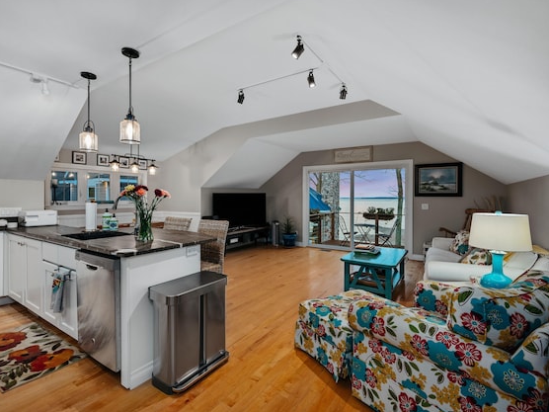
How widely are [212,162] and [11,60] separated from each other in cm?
355

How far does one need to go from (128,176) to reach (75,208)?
4.24 ft

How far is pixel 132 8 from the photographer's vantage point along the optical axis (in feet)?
5.81

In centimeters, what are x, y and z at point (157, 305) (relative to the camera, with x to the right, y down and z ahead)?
(-78, 67, 188)

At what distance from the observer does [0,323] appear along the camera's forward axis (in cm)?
281

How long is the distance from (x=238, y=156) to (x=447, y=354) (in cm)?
489

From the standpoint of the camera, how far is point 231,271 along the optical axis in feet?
15.6

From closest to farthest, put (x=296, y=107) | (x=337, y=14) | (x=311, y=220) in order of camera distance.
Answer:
(x=337, y=14) < (x=296, y=107) < (x=311, y=220)

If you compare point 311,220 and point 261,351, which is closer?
point 261,351

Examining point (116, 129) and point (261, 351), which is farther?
point (116, 129)

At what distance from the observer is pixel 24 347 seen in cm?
235

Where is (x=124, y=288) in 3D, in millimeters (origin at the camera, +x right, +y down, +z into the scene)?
(-984, 544, 1845)

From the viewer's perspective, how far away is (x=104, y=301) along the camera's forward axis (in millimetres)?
1956

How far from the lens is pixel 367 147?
6.09 metres

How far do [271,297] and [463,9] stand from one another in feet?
10.5

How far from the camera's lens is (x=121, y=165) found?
231 inches

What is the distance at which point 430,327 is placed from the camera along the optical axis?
1381mm

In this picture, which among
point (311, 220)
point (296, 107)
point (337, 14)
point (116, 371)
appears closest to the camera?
point (337, 14)

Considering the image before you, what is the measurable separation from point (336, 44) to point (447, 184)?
4.32 metres

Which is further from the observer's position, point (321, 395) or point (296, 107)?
point (296, 107)

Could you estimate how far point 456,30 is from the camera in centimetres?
111

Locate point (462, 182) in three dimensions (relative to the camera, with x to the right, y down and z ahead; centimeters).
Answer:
(349, -44, 522)

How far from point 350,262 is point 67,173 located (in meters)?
5.19
